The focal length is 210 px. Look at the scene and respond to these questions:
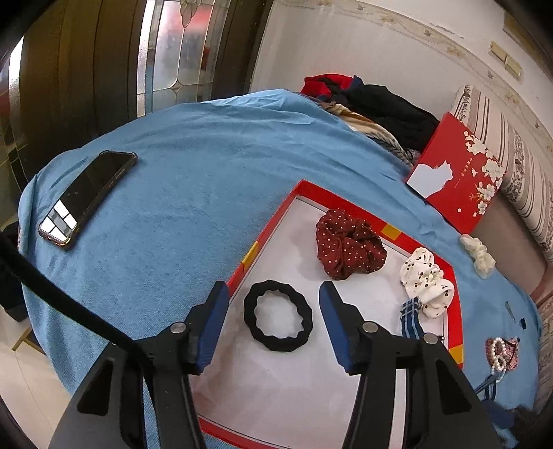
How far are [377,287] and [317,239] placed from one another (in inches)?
3.46

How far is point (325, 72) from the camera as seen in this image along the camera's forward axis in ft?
2.400

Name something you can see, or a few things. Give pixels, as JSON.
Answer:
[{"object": "black hair tie", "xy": [278, 316]}, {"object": "red tray", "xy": [454, 311]}]

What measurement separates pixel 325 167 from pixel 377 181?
0.392ft

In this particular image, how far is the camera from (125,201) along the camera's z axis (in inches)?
7.63

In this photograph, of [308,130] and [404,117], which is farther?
[404,117]

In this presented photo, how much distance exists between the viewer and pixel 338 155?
1.347 feet

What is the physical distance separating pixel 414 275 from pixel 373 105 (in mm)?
615

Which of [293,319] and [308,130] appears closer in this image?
[293,319]

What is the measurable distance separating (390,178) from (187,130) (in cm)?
43.7

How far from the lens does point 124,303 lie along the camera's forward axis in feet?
0.438

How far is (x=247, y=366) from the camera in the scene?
0.129 metres

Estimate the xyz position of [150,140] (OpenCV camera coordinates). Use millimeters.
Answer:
(-202, -149, 280)

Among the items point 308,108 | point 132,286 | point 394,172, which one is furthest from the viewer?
point 308,108

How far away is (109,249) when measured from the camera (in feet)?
0.510

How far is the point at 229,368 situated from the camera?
0.125m

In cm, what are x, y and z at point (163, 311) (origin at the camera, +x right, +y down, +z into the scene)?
(-8.6, 6.1, 14.0)

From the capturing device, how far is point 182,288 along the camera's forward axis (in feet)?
0.514
